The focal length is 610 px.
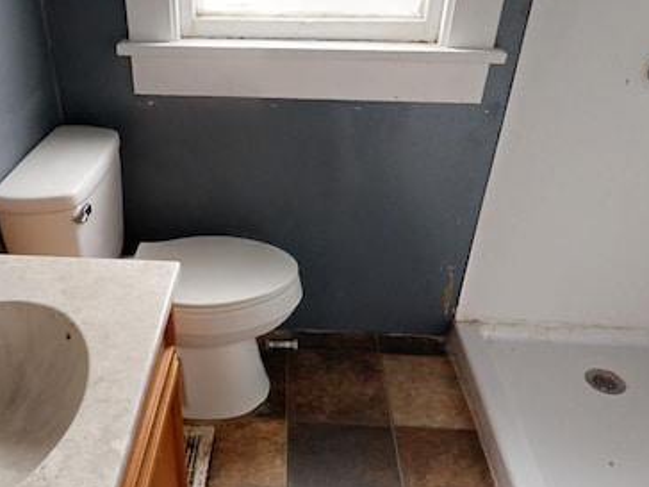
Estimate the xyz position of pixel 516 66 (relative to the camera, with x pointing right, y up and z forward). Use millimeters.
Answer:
(482, 452, 1637)

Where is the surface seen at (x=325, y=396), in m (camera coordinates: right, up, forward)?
(0.00, -0.46, 1.84)

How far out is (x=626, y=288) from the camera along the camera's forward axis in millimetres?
2041

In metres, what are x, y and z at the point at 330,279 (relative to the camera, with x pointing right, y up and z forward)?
(0.01, -0.11, 1.95)

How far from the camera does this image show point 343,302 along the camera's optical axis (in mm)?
2000

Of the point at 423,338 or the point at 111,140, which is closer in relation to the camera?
the point at 111,140

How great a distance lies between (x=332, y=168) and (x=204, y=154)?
14.5 inches

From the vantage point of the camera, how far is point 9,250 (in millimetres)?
1277

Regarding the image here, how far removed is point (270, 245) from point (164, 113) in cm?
49

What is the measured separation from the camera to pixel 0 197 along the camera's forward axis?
3.97 ft

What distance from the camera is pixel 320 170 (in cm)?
175

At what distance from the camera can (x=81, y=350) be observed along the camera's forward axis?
2.70 feet

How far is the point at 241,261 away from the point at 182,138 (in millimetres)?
389

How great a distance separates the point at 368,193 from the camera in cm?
179

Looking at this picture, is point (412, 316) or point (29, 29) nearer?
point (29, 29)

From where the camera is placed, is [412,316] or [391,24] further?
[412,316]

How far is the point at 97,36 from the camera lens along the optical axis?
1.53 m

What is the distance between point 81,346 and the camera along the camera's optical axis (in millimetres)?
823

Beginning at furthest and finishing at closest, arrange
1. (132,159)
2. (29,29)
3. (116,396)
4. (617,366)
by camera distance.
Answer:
1. (617,366)
2. (132,159)
3. (29,29)
4. (116,396)

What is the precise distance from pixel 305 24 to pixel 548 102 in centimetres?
67

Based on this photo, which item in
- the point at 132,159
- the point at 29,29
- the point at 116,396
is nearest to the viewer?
the point at 116,396

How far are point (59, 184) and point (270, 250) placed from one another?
634 millimetres

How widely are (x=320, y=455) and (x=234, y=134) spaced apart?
2.99 ft
